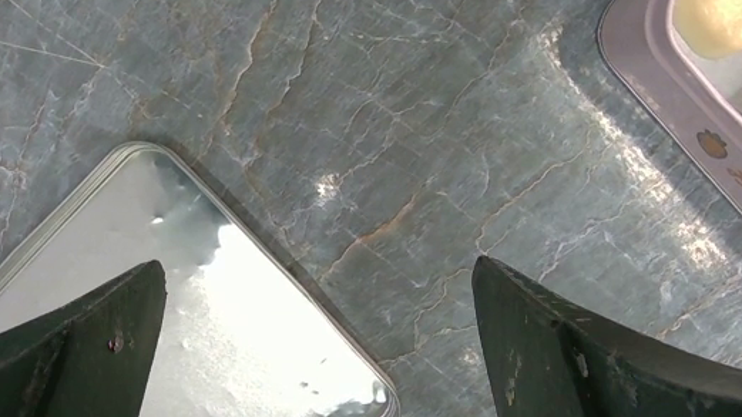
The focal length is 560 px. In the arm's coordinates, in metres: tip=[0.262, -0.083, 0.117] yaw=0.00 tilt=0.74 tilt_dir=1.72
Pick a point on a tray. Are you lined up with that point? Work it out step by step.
Tray: pixel (267, 403)
Where the gripper would land if lowered straight down: (353, 209)
Gap right in the image: about -0.043 m
Gap up in the image: about -0.098 m
Image right, in the arm's axes = (cos(yaw), sin(yaw)) = (cos(0.00), sin(0.00)) = (1.000, 0.000)
Image up, in the arm's axes = (-sin(yaw), cos(yaw)) = (0.000, 1.000)
Move = gap right * image right + gap up * image up = -0.043 * (1.000, 0.000) + (-0.098) * (0.000, 1.000) = (-0.043, -0.098) m
Goal = tip + move = (0.262, -0.083) + (-0.043, -0.098) = (0.219, -0.181) m
Length of the move = sqrt((-0.043)^2 + (-0.098)^2) = 0.107 m
Lined up (within 0.02 m)? 0.107 >= 0.02, so no
